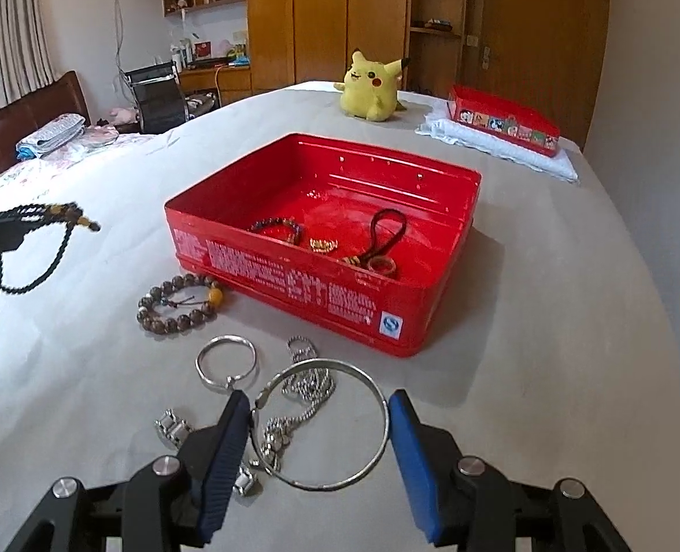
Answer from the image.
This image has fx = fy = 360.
Is point x=422, y=452 further away from the camera than point x=66, y=354?
Answer:
no
Is point x=598, y=317 further away from the camera than point x=209, y=475?
Answer:
yes
Is point x=362, y=185 further away from the camera than point x=609, y=205?
Answer:
no
Where along the depth axis is point x=381, y=177, counting from the camera? Tell me briefly.
Answer:
Somewhere near 42.6 cm.
So how far is point x=66, y=354 from point x=362, y=185? Tell me briefly.
Answer:
About 38.2 cm.
